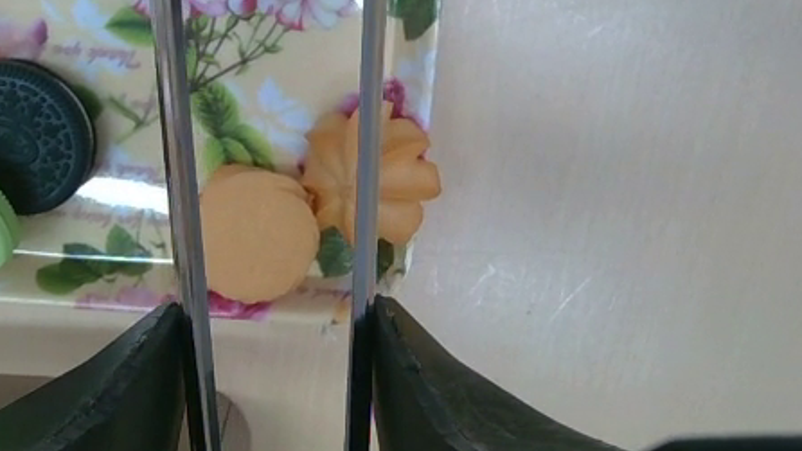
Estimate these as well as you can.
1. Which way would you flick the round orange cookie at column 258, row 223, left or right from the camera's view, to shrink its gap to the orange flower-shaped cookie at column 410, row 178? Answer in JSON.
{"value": "right"}
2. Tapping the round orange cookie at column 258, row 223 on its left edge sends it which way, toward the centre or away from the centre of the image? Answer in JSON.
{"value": "toward the centre"}
